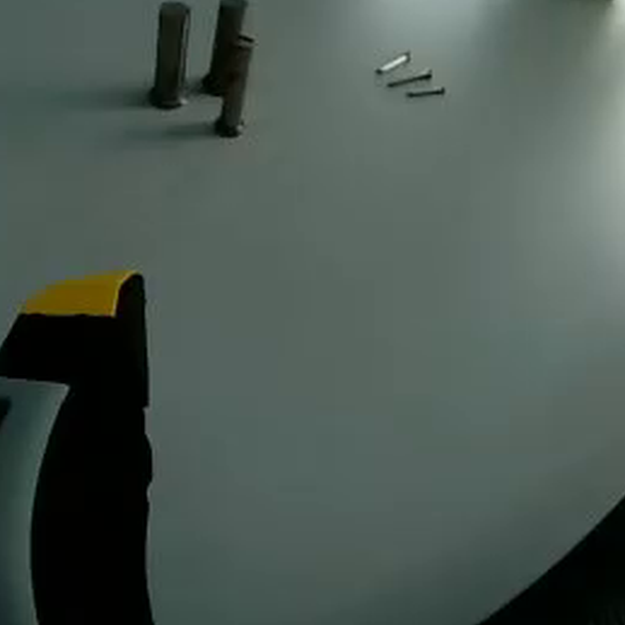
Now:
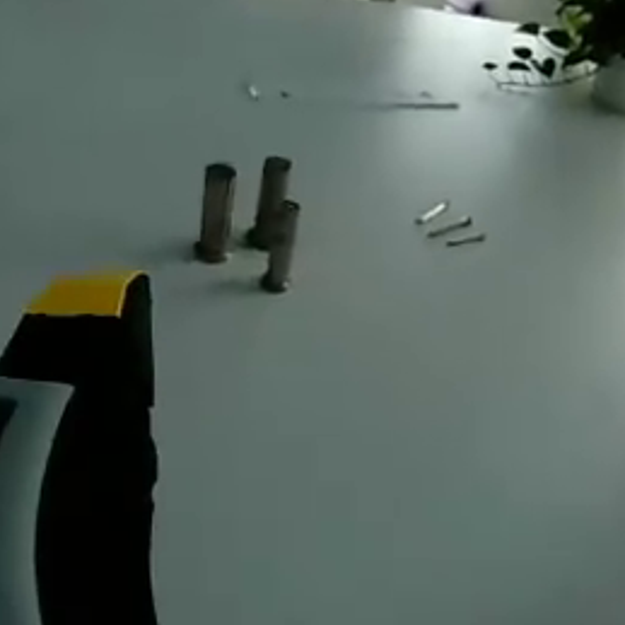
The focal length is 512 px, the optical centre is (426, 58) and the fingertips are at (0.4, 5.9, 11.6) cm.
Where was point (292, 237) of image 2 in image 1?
[245, 76]
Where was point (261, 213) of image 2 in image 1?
[216, 55]
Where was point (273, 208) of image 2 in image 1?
[228, 44]
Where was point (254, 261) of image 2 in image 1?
[208, 107]
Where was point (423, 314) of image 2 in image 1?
[377, 159]
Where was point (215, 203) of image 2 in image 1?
[170, 48]
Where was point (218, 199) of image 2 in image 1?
[172, 42]
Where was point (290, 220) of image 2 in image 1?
[244, 57]
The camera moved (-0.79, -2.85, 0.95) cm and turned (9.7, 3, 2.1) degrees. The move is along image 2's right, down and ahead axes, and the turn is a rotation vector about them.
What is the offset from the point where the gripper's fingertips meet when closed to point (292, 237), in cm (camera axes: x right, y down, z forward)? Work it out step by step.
In image 1: (245, 76)
Lens distortion: too large to triangulate
Depth by eye ≈ 28.3 cm
Right of the camera ≈ -8.0 cm
Down from the camera ≈ 10.6 cm
Offset = (right, down, depth) − fingertips = (-8.0, 10.6, 28.3) − (0.4, 5.9, 11.6) = (-8.4, 4.7, 16.7) cm
If I closed now, would that point be between the fingertips? no
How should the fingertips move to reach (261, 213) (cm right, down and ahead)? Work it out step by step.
In image 1: (216, 55)
Lens distortion: too large to triangulate
Depth by eye ≈ 31.3 cm
Right of the camera ≈ -10.9 cm
Down from the camera ≈ 10.2 cm
Offset = (right, down, depth) − fingertips = (-10.9, 10.2, 31.3) − (0.4, 5.9, 11.6) = (-11.3, 4.3, 19.7) cm
If I closed now, would that point be between the fingertips? no
